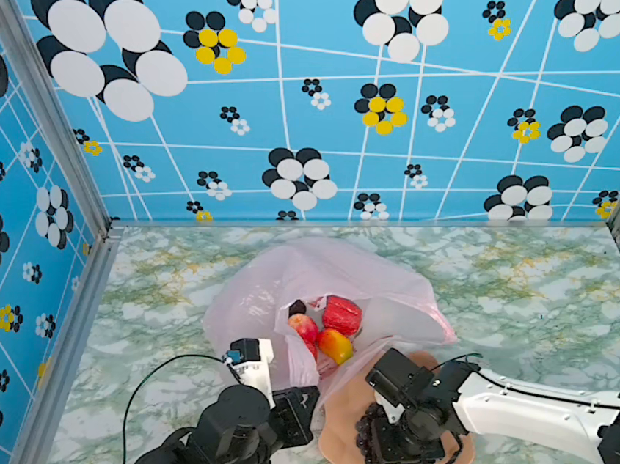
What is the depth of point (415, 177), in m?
1.182
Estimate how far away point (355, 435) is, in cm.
89.5
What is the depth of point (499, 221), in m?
1.276
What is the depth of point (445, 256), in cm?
117.1
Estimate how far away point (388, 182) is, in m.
1.191
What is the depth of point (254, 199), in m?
1.218
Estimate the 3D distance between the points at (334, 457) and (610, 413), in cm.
48.1
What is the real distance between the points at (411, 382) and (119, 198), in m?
0.829
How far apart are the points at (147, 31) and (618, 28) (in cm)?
80.8
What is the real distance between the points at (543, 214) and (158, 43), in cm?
89.2
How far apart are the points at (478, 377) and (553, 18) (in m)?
0.654
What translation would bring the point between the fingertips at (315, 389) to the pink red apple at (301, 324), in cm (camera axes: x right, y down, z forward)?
-3.0, -6.9, 23.8
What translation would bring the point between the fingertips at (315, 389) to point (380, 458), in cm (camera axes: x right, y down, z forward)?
9.1, 9.8, 0.5
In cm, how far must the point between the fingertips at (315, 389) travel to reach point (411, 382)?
13.6
